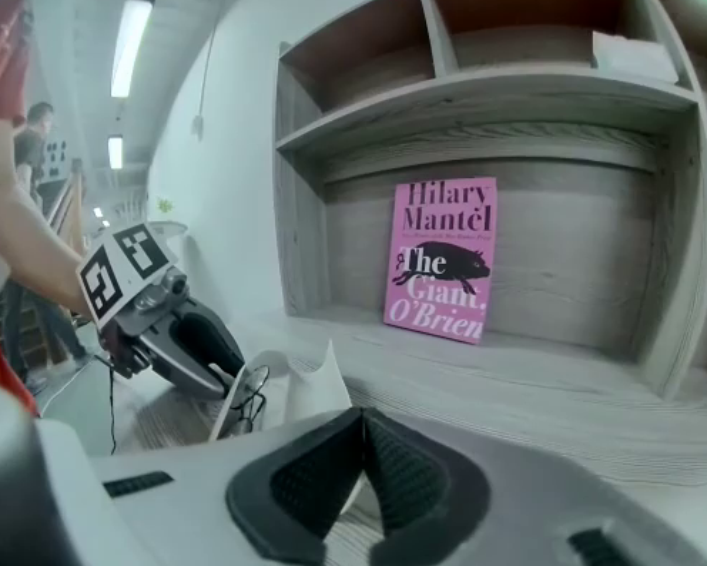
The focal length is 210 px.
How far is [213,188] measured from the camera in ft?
3.123

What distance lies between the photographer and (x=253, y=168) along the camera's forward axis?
701 millimetres

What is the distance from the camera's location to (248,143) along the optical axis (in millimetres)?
696

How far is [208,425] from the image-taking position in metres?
0.154

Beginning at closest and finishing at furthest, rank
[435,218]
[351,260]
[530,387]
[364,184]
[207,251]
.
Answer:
[530,387], [435,218], [364,184], [351,260], [207,251]

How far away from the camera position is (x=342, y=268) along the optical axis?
0.502 metres

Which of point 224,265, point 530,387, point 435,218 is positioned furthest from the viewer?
point 224,265

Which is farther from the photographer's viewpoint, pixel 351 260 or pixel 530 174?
pixel 351 260

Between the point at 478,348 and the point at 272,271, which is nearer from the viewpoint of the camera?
the point at 478,348

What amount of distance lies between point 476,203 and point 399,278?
0.169m

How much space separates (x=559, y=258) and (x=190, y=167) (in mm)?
1811

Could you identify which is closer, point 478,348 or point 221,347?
point 221,347

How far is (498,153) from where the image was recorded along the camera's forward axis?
0.867 feet

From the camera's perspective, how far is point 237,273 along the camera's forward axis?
3.004 feet

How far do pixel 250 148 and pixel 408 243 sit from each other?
2.370 feet

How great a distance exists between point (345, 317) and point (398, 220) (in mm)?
210

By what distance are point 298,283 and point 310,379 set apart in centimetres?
26.3

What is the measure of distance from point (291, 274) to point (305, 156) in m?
0.254

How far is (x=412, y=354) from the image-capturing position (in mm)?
276

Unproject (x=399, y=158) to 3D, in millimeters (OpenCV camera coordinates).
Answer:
(81, -225, 360)

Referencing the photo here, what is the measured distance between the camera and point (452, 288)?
0.304m

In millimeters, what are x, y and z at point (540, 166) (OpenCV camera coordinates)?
(273, -181, 238)

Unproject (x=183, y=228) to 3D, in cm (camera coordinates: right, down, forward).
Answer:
(-118.5, -39.7, 128.8)
